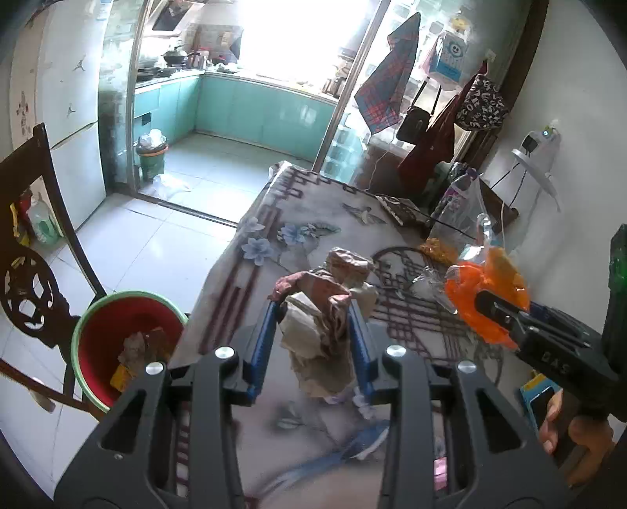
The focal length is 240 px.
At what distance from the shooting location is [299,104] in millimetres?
2161

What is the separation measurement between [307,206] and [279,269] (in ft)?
0.716

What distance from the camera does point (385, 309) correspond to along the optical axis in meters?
0.419

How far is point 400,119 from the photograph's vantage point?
0.975 meters

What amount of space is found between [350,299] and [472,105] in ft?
3.517

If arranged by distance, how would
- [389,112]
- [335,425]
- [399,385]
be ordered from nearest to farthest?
1. [399,385]
2. [335,425]
3. [389,112]

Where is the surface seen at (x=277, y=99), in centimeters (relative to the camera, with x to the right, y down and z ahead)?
(-35.7, -150.2, 213.2)

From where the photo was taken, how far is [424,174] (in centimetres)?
108.5

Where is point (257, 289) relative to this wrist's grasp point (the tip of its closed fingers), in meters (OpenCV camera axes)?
(-0.085, 0.034, 0.236)

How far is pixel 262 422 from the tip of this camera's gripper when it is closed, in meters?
0.209

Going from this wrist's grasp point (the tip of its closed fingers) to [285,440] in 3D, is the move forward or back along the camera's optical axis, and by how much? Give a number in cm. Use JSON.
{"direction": "forward", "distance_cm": 8.6}

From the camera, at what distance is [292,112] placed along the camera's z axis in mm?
2220

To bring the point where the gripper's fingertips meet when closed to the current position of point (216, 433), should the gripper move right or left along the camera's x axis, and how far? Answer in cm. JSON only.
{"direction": "left", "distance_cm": 2.3}

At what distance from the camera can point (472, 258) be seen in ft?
0.589

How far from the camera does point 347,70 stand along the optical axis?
221.7 centimetres

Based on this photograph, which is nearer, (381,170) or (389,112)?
(389,112)

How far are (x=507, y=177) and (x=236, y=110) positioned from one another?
251.0 centimetres

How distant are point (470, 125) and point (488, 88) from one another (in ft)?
0.739

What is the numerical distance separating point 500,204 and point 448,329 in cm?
69.2

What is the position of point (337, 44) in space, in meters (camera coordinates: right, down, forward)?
(0.293, -2.275, 2.002)

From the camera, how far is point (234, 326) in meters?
0.309

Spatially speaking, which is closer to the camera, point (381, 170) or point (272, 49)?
point (381, 170)

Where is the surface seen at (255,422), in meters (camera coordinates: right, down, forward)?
(-0.067, 0.209, 0.223)

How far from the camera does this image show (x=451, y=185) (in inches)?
21.91

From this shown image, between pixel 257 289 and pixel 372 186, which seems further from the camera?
pixel 372 186

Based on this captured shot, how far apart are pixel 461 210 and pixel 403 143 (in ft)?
2.069

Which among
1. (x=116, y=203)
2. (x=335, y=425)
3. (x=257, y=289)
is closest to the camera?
(x=335, y=425)
